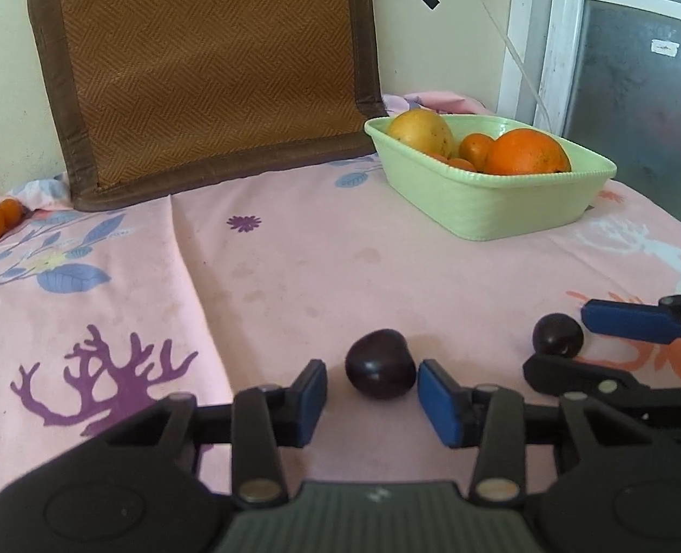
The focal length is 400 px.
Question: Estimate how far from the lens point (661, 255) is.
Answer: 25.2 cm.

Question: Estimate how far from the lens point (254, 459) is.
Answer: 7.1 cm.

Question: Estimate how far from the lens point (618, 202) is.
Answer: 33.2 cm.

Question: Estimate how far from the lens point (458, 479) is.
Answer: 13.0 cm.

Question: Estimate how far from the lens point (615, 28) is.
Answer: 37.4 cm.

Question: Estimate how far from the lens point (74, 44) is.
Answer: 30.5 cm.

